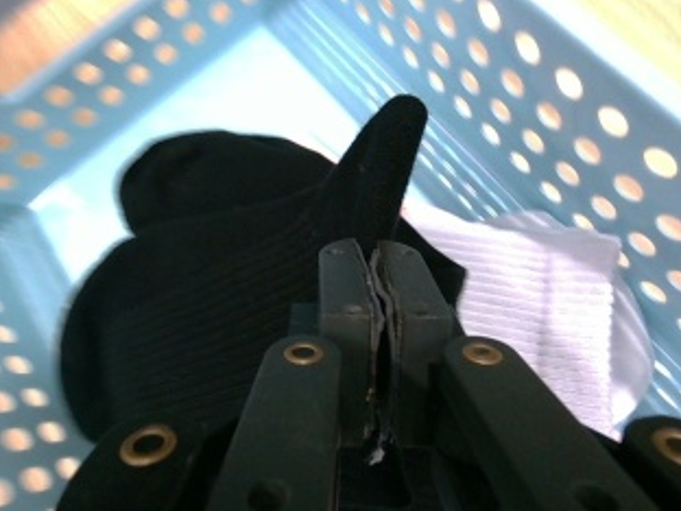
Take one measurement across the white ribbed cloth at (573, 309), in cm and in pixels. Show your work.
True size ≈ 8.2 cm
Opposite edges: (453, 216), (651, 370)
Size in pixels = √((651 - 453)² + (370 - 216)²) = 251 px
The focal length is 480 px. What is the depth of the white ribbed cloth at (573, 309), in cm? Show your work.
Distance from the camera = focal length · true size / size in pixels = 480 · 8.2 / 251 = 15.7 cm
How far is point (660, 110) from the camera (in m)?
0.107
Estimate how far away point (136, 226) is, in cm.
19.0
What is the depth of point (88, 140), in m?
0.212
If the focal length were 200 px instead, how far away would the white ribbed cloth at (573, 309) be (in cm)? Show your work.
Distance from the camera = focal length · true size / size in pixels = 200 · 8.2 / 251 = 6.5 cm
